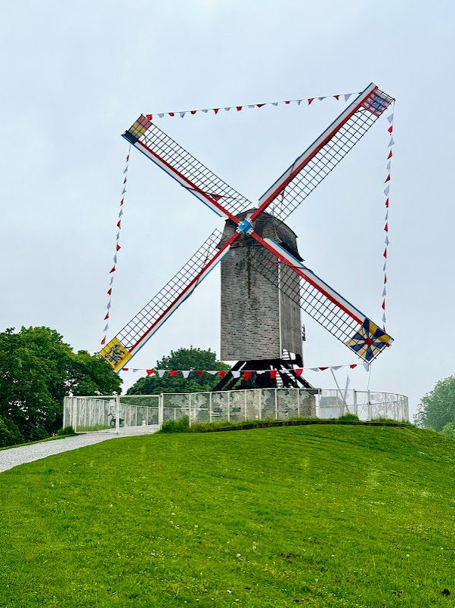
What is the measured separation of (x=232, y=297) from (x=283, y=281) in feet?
8.37

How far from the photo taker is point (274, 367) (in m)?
33.2

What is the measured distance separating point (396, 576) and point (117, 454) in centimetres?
1141

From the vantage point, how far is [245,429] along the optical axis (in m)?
30.2

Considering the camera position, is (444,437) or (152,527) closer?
(152,527)

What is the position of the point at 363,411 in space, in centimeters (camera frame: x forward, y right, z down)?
(3315, 628, 498)

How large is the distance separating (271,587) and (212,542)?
2.09m

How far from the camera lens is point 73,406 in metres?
31.5

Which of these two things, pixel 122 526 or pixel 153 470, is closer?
pixel 122 526

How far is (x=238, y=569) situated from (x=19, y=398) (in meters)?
37.3

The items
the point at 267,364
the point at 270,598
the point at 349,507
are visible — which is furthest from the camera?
the point at 267,364

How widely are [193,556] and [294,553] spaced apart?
181cm

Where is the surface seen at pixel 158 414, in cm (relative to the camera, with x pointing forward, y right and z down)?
(3248, -313, 498)

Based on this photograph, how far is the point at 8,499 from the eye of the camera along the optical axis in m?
14.7

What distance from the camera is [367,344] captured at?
1233 inches

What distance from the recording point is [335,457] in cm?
2368

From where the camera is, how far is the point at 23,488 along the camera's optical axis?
1575 centimetres

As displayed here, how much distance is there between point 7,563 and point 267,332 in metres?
22.9

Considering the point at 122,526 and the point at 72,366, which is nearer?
the point at 122,526

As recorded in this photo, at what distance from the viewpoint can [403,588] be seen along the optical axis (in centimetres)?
1089

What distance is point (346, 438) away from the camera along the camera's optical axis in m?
28.3

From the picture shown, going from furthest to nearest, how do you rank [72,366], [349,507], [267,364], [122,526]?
1. [72,366]
2. [267,364]
3. [349,507]
4. [122,526]

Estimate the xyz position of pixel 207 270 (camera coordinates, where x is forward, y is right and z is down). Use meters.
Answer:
(33.64, -0.94, -1.58)
